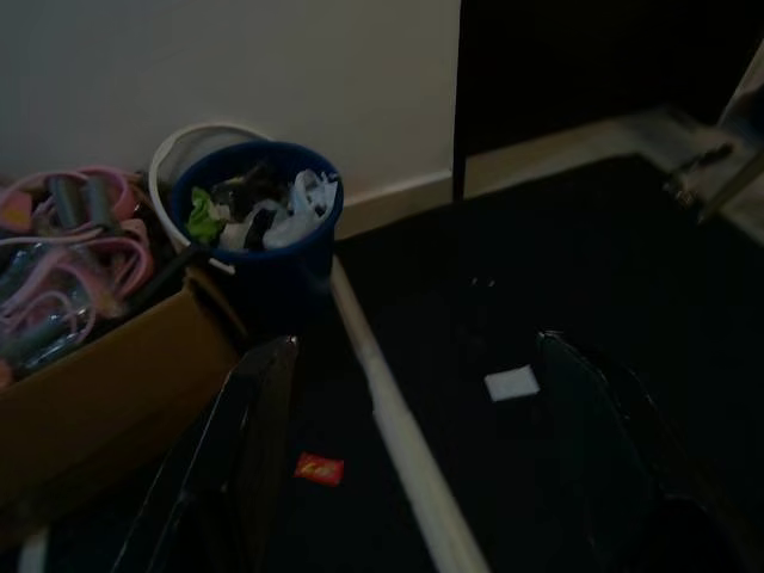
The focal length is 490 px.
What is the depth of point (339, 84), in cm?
96.6
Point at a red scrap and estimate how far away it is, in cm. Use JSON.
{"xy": [318, 469], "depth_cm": 86.8}
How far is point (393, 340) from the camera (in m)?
1.036
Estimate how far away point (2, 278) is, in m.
0.718
